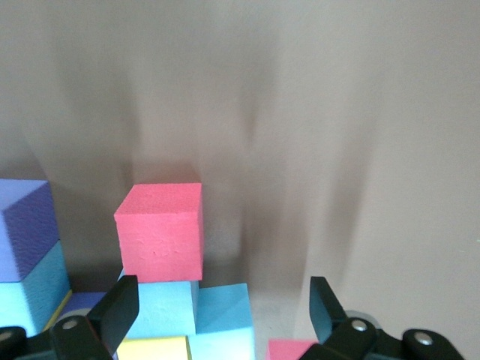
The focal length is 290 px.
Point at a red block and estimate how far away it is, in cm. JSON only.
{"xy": [159, 220], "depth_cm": 21.2}
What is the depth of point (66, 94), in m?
0.227
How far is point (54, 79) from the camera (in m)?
0.222
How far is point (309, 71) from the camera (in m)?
0.237
